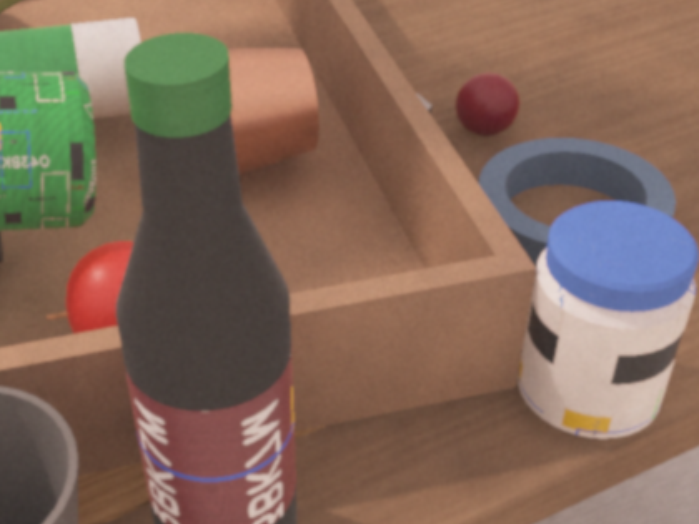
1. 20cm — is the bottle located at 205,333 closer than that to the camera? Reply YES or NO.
NO
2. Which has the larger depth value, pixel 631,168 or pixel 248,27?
pixel 248,27
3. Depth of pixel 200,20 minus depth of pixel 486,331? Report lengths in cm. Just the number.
31.8
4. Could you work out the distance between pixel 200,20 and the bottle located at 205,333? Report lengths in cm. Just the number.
52.0
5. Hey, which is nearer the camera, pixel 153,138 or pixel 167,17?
pixel 153,138
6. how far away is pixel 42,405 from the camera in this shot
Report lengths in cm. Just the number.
37.7
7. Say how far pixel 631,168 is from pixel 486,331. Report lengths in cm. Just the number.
18.6
